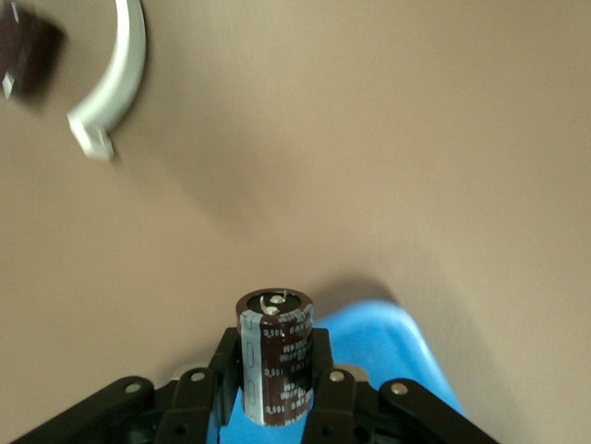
Query: Which side of centre, left or right, is the only one the white curved bracket is absent from?
Result: Right
Query: In the image, which direction should the dark cylindrical capacitor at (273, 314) be nudged to increase its distance from the white curved bracket, left or right?
Result: Right
Query: If the dark cylindrical capacitor were picked up and set down right beside the white curved bracket, would it have moved mostly toward the camera or away from the camera?
Result: Away from the camera
Query: If a lamp at the camera lit two equally pale objects, which would get more light, the white curved bracket or the dark cylindrical capacitor?
Result: The dark cylindrical capacitor
